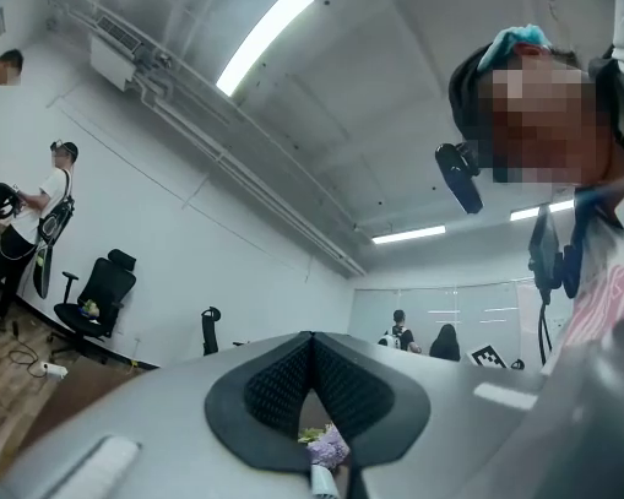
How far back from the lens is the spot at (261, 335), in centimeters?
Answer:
Depth: 272.0 centimeters.
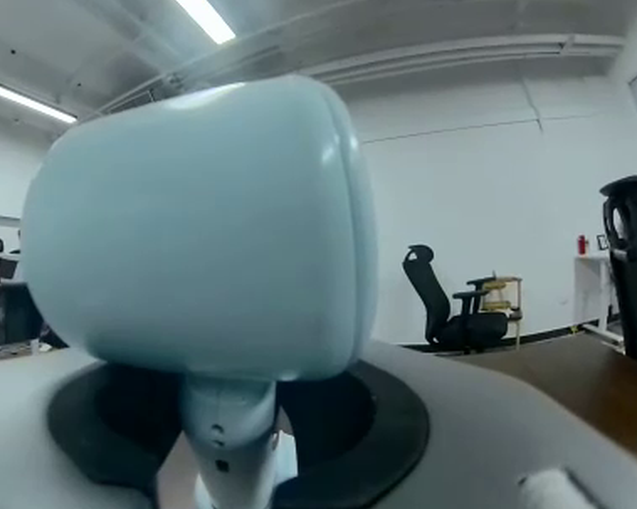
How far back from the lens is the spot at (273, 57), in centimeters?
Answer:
Depth: 249.5 centimeters.
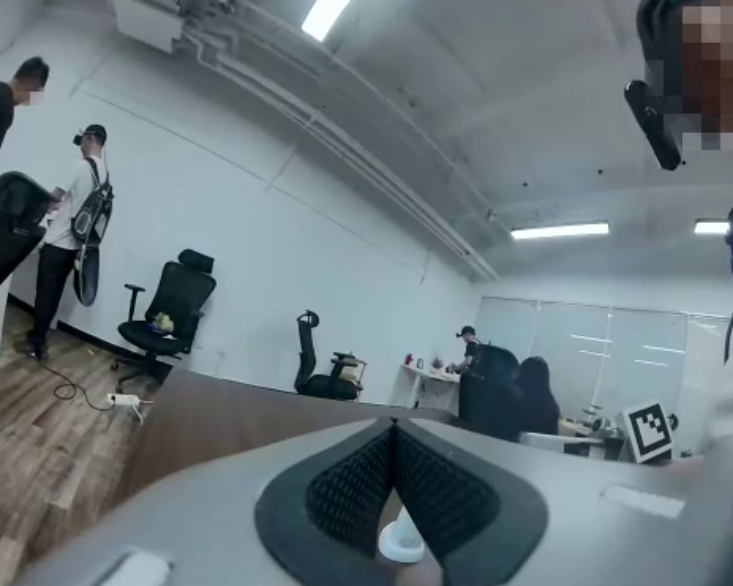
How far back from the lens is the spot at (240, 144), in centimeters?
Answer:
Depth: 217.9 centimeters.
